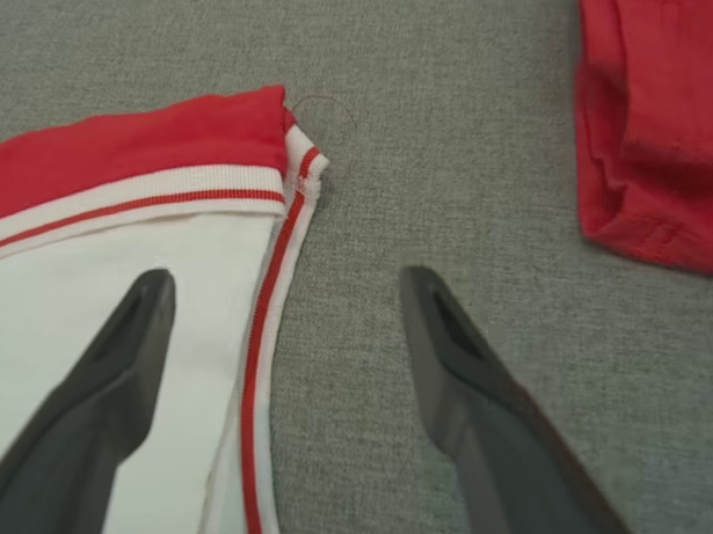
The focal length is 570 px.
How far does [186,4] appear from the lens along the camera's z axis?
23.2cm

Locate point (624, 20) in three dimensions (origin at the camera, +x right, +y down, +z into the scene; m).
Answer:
(0.077, -0.072, 0.174)

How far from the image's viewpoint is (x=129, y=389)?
7.8 cm

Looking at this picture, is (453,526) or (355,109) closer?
(453,526)

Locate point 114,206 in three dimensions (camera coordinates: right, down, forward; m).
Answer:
(-0.078, -0.019, 0.175)

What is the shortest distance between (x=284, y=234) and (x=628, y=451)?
4.13 inches

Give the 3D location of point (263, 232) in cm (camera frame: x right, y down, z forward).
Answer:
(-2.8, -1.1, 17.2)

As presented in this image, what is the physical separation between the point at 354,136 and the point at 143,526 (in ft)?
0.435

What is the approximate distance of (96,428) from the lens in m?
0.071

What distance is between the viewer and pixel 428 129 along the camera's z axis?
19.4 cm

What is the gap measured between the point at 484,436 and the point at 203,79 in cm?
17.6

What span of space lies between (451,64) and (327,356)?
4.57 inches

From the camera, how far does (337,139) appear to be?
7.57 inches

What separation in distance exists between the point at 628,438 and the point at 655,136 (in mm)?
75

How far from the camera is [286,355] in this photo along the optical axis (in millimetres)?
160

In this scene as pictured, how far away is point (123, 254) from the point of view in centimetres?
17.2

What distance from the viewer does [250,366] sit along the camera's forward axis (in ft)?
0.516

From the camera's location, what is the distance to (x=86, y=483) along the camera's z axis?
0.219ft

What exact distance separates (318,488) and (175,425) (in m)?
0.041
